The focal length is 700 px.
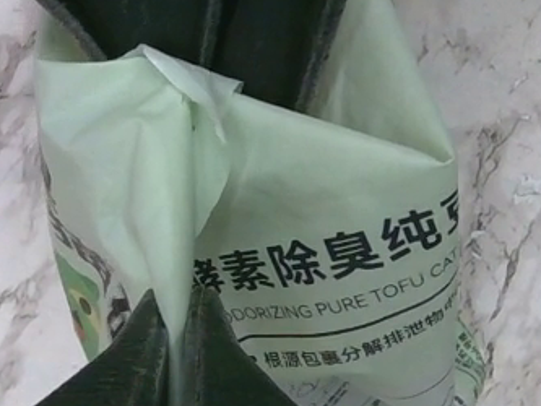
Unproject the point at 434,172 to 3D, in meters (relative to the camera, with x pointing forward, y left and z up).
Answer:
(0.165, -0.037, 0.007)

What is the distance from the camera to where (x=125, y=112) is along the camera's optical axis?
5.34 inches

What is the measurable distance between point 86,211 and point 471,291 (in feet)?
0.741

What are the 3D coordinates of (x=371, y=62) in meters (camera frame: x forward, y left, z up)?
(0.156, -0.022, 0.031)

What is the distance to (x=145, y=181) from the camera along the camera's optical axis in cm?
13.2

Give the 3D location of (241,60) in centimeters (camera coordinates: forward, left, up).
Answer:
(14.5, 0.6, 2.9)

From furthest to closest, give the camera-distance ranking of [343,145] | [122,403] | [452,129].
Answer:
[452,129]
[343,145]
[122,403]

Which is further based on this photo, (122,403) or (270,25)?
(270,25)

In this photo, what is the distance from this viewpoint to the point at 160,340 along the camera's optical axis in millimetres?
111

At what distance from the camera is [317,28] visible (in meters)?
0.138

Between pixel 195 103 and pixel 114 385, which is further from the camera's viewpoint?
pixel 195 103

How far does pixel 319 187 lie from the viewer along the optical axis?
156 millimetres

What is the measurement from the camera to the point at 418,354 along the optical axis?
18.7 cm

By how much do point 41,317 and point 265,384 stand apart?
0.865 ft

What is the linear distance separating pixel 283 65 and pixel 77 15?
43 mm

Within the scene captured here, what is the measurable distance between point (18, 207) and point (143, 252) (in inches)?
8.53

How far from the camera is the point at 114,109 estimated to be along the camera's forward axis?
136mm

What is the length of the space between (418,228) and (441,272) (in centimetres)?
1.7

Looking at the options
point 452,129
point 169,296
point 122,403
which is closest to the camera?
point 122,403

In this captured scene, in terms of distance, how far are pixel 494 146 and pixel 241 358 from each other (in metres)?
0.249

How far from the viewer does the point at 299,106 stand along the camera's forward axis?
5.83 inches

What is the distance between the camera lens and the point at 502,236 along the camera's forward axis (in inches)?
12.79

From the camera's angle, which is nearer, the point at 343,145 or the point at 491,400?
the point at 343,145
